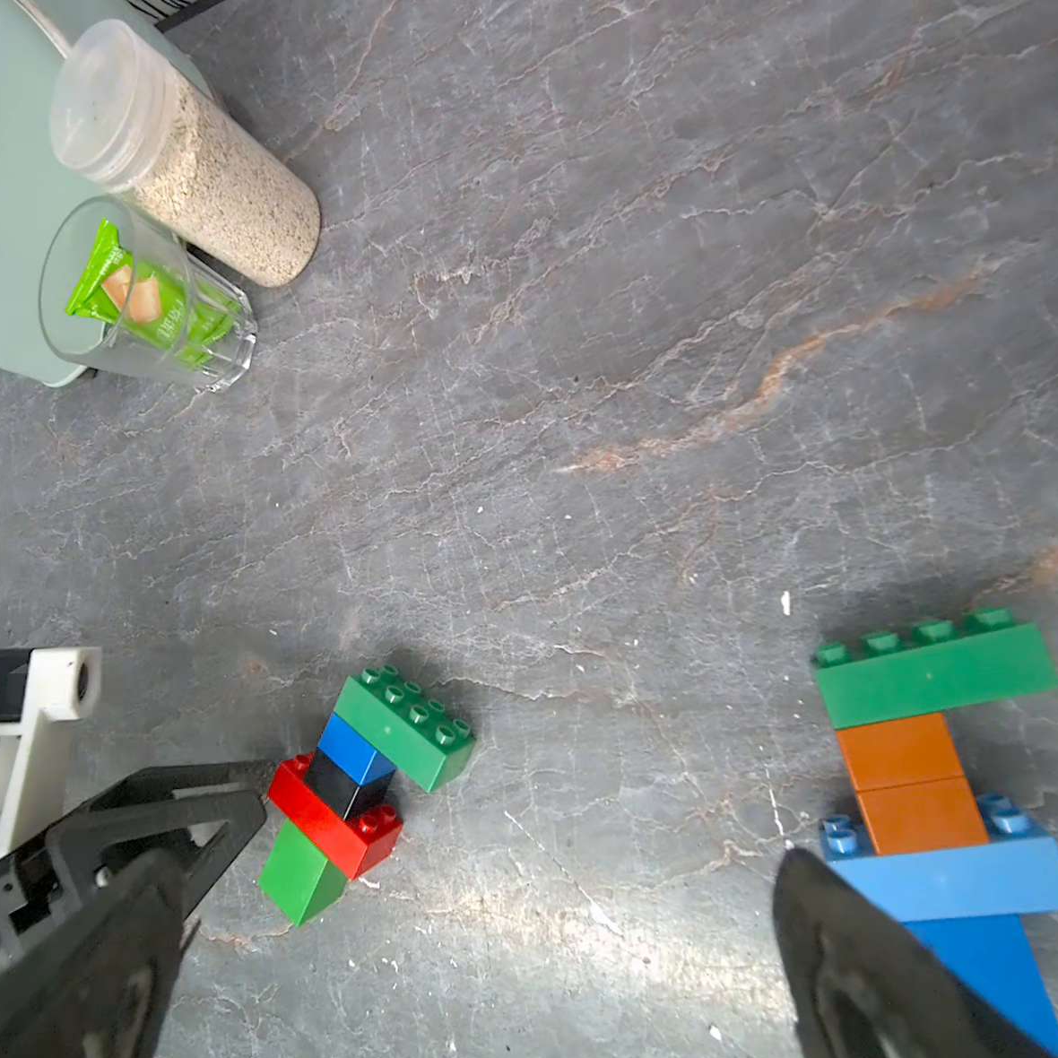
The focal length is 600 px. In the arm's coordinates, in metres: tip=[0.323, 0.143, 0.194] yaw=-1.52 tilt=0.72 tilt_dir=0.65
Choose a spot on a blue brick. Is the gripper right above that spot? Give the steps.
Blue brick: pixel (343, 745)
Spot straight below the gripper: (673, 711)
Error right in the image ≈ -0.152 m
Error up in the image ≈ -0.021 m
Image right, in the arm's axes = (cos(yaw), sin(yaw)) = (cos(-1.52), sin(-1.52)) = (0.051, -0.999)
Image up, in the arm's axes = (-sin(yaw), cos(yaw)) = (0.999, 0.051)
Move = error right × image right + error up × image up = -0.152 × (0.051, -0.999) + (-0.021) × (0.999, 0.051) = (-0.029, 0.151) m
New position = tip + move = (0.323, 0.143) + (-0.029, 0.151) = (0.294, 0.294) m
Length of the move = √((-0.029)² + 0.151²) = 0.154 m
Lined up (within 0.02 m)? 0.154 ≥ 0.02, so no
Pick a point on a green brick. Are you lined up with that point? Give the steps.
Green brick: pixel (953, 666)
Spot straight below the gripper: (673, 711)
Error right in the image ≈ 0.092 m
Error up in the image ≈ 0.024 m
Image right, in the arm's axes = (cos(yaw), sin(yaw)) = (cos(-1.52), sin(-1.52)) = (0.051, -0.999)
Image up, in the arm's axes = (-sin(yaw), cos(yaw)) = (0.999, 0.051)
Move = error right × image right + error up × image up = 0.092 × (0.051, -0.999) + 0.024 × (0.999, 0.051) = (0.029, -0.091) m
New position = tip + move = (0.323, 0.143) + (0.029, -0.091) = (0.352, 0.052) m
Length of the move = √(0.029² + (-0.091)²) = 0.096 m
Lined up (within 0.02 m)? 0.096 ≥ 0.02, so no
